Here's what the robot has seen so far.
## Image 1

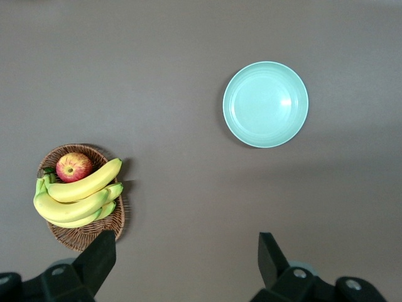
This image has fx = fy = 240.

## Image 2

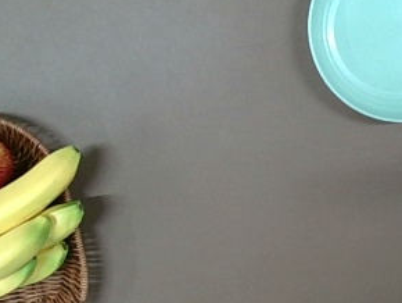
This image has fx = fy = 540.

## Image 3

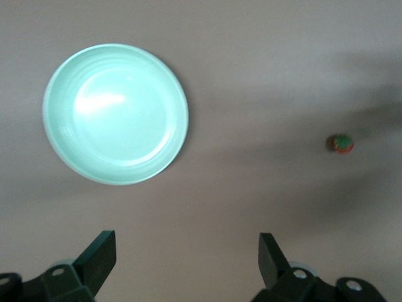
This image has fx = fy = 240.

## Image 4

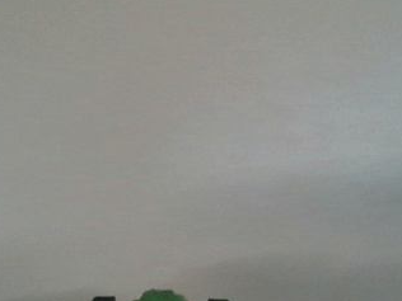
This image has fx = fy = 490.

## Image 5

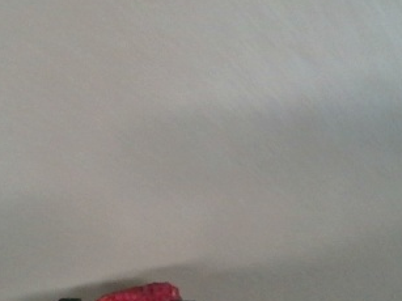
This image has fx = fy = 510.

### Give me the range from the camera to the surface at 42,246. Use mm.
178 mm.

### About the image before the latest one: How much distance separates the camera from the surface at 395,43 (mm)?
286 mm.

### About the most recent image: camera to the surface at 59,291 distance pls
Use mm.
179 mm.

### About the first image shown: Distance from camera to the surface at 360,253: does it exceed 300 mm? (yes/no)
Yes.

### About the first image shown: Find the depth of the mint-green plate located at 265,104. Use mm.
584 mm.

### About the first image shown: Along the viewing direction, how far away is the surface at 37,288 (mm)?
99 mm.

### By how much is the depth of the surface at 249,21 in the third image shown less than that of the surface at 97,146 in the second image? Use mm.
255 mm.

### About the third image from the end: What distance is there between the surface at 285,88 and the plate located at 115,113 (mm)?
269 mm.

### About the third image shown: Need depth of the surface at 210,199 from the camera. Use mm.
418 mm.

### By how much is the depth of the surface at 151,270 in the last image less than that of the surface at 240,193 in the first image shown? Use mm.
427 mm.

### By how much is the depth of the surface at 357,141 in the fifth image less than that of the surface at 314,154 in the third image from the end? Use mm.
223 mm.

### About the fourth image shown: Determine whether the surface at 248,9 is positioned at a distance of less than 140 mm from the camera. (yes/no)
No.

